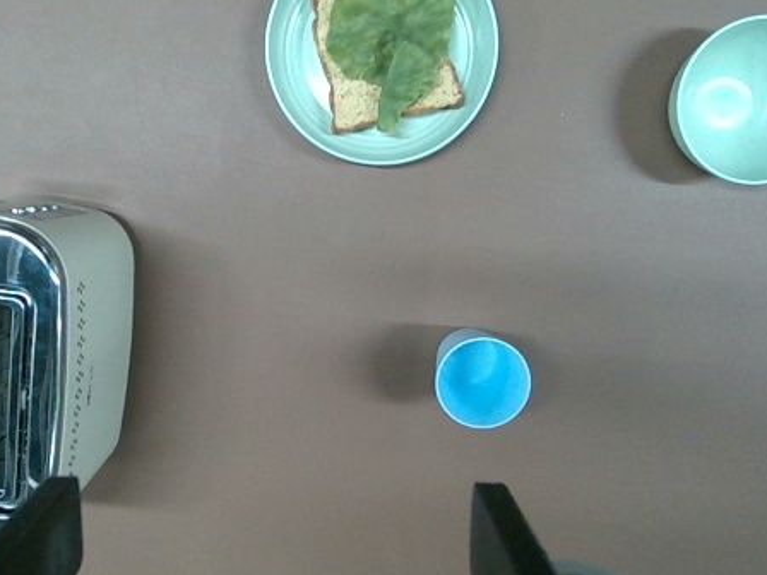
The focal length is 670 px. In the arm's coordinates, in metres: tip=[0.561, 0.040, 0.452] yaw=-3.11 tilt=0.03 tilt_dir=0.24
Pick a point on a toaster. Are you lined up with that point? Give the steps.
Toaster: at (23, 284)
Spot straight below the gripper: (321, 287)
Offset right in the image: about -0.196 m
Offset up in the image: about 0.027 m
Image right, in the arm's axes = (cos(yaw), sin(yaw)) = (cos(-3.11), sin(-3.11)) = (-1.000, -0.032)
Image up, in the arm's axes = (-sin(yaw), cos(yaw)) = (0.032, -1.000)
Move = offset right * image right + offset up * image up = -0.196 * (-1.000, -0.032) + 0.027 * (0.032, -1.000) = (0.197, -0.021) m
Target = tip + move = (0.561, 0.040) + (0.197, -0.021) = (0.758, 0.019) m
Length of the move = sqrt(0.197^2 + (-0.021)^2) = 0.198 m
Lined up (within 0.02 m)? 0.198 >= 0.02, so no
